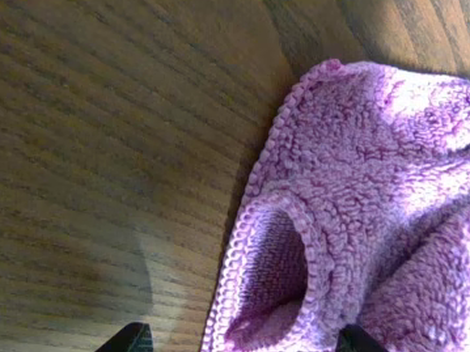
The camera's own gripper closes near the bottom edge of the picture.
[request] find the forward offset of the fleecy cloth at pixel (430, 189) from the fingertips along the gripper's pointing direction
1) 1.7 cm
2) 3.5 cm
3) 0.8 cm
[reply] 2
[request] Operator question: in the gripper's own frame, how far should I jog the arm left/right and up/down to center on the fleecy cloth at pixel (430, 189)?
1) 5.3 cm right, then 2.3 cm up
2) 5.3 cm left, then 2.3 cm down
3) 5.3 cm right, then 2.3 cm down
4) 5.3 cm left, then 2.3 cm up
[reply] 1
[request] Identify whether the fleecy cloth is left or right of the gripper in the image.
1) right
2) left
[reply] 1
